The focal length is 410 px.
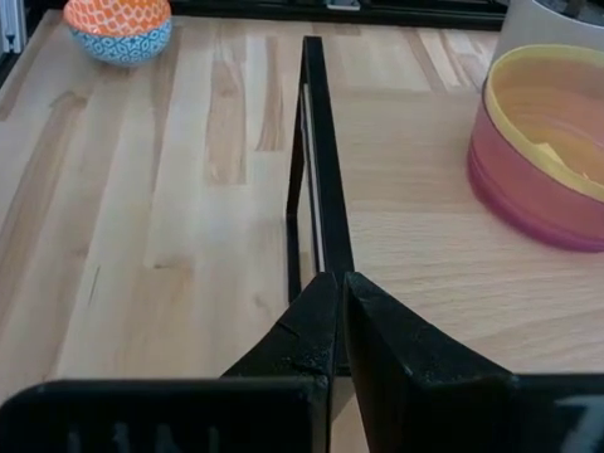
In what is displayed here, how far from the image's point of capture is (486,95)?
199mm

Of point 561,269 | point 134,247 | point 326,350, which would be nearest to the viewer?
point 326,350

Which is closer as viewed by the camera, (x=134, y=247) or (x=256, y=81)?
(x=134, y=247)

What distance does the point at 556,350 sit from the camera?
0.173 metres

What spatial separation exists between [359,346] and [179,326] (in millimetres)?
259

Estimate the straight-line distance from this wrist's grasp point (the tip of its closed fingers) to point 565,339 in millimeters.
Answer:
127

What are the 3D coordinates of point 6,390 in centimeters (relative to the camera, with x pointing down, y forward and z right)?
(11.2, 28.2, -20.1)

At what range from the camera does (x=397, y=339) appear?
0.071m

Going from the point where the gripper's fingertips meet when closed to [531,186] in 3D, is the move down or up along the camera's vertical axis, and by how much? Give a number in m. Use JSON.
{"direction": "up", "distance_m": 0.037}

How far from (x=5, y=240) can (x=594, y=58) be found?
449 mm

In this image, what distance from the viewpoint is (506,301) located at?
0.609 ft

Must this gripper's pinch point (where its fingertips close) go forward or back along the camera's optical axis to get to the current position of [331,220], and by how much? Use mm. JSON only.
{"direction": "forward", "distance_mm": 58}

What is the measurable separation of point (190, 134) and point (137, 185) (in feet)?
0.290

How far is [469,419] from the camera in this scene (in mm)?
45

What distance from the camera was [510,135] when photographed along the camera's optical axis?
0.186 meters

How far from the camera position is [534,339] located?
176 mm

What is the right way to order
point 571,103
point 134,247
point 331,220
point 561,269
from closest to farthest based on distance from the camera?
point 331,220 < point 561,269 < point 571,103 < point 134,247

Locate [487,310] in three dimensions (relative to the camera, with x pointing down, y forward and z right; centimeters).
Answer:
(3.7, 18.2, 8.3)

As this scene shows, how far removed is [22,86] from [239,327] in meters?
0.398

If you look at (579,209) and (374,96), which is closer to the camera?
(579,209)

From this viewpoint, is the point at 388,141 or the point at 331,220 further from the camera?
the point at 388,141

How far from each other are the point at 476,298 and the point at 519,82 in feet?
0.428

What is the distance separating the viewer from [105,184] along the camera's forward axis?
15.71 inches

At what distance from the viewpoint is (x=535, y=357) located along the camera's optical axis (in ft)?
0.559

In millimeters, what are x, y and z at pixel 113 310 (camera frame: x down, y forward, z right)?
(65, 322, -147)

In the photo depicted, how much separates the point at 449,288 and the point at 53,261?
31.6 centimetres

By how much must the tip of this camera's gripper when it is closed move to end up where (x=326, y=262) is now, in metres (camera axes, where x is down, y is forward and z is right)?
(-0.005, 0.047, -0.003)
